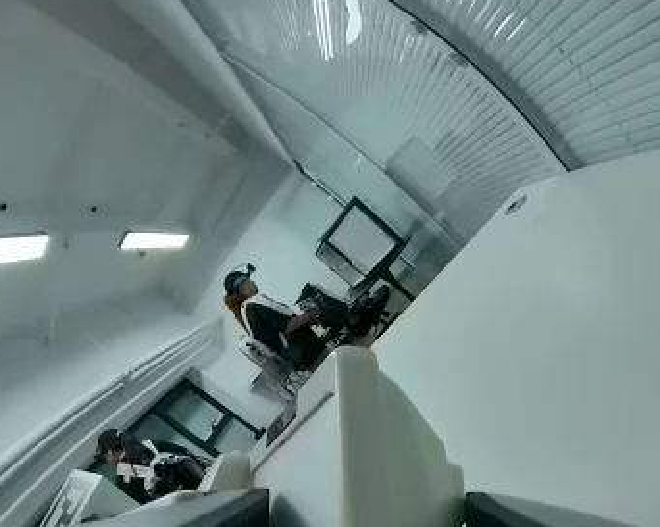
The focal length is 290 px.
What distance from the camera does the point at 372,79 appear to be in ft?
3.063

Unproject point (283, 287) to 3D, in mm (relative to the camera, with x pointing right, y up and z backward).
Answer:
(-760, -378, -4812)

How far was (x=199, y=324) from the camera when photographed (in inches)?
194.66

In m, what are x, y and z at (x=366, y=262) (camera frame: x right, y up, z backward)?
(0.267, 0.012, -2.165)

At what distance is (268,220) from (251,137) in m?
1.414

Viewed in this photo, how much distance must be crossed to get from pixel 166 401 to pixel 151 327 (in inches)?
43.86

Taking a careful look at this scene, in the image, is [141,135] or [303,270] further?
[303,270]

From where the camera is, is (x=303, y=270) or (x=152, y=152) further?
(x=303, y=270)

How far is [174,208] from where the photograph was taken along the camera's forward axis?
171.49 inches

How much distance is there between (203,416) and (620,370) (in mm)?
4804

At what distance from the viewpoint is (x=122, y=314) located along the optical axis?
378.5 centimetres

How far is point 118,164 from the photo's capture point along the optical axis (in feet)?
9.787

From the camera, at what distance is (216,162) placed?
4.616 metres

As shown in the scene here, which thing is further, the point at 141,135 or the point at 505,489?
the point at 141,135

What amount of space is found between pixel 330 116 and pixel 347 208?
658mm

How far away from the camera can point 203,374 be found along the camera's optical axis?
430.1cm

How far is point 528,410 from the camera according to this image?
0.206 meters

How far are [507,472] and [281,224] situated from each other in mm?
4908

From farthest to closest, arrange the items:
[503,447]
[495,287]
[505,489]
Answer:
[495,287] > [503,447] > [505,489]

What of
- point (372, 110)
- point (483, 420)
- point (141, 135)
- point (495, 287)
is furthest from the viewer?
point (141, 135)

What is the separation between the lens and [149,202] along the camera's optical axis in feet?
12.494

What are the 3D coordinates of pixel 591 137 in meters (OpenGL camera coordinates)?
(0.474, 0.274, -0.434)

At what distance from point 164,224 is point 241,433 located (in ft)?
11.402
